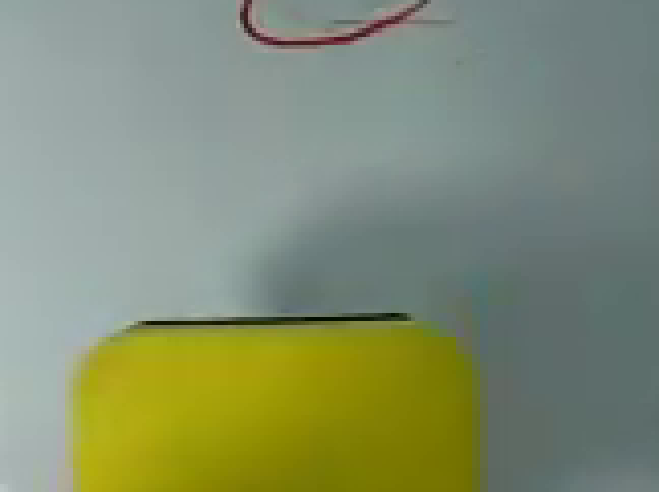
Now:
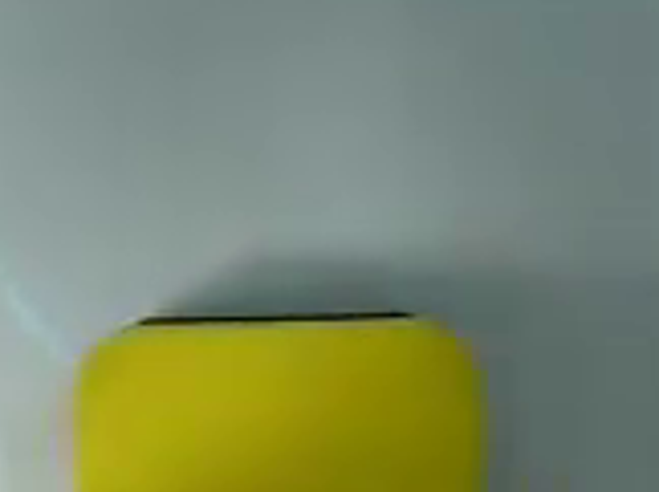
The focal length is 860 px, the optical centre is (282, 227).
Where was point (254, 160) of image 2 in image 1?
hidden
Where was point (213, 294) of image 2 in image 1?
hidden
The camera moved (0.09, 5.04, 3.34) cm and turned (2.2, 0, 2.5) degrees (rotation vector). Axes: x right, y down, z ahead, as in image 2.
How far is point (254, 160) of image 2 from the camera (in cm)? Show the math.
Same point in image 1: hidden, so can't triangulate
Depth by eye ≈ 12.8 cm
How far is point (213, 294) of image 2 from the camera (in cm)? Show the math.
Same point in image 1: hidden, so can't triangulate
Depth by eye ≈ 12.6 cm
